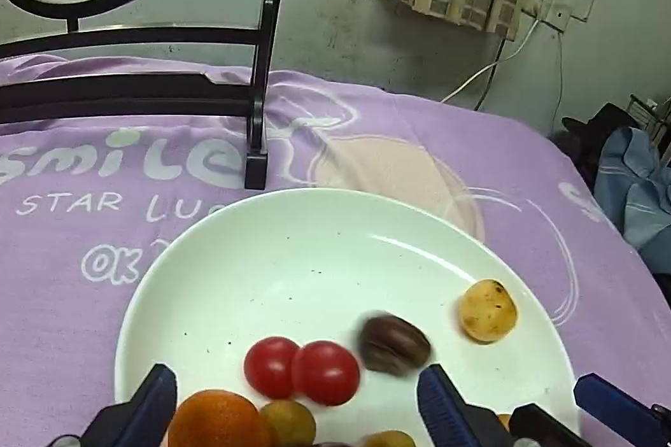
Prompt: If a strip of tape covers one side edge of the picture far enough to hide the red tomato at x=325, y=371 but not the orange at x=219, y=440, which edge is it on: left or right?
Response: Right.

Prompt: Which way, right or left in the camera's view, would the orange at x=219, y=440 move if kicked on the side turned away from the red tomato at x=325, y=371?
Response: Right.

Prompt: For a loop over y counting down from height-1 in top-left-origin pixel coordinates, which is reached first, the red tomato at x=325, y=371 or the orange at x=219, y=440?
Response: The orange.

